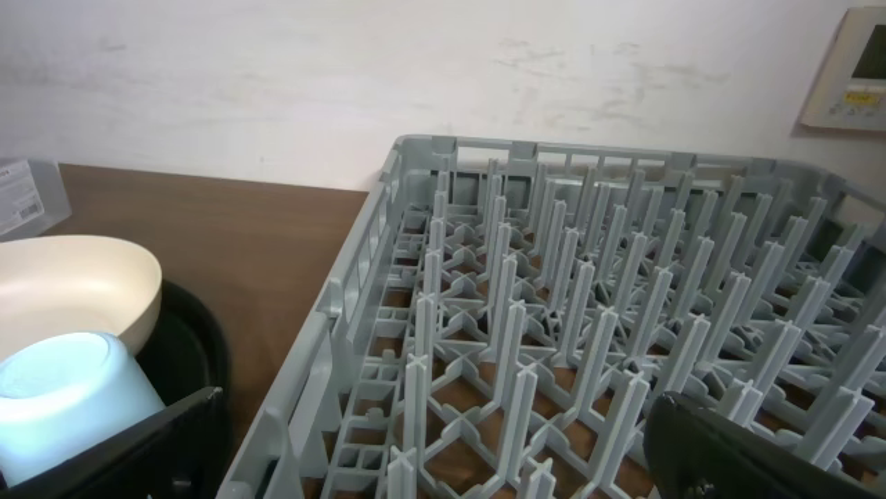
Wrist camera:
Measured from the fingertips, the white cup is 0.199 m away.
